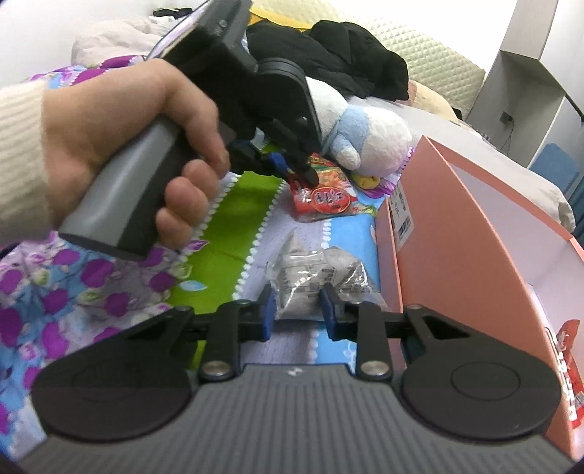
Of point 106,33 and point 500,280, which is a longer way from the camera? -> point 106,33
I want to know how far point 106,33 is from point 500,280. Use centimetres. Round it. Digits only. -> 93
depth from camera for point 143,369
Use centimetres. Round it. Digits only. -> 5
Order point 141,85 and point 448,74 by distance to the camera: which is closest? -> point 141,85
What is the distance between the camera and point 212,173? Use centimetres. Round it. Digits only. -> 16
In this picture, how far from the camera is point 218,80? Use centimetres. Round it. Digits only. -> 15
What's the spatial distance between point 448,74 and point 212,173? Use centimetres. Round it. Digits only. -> 198
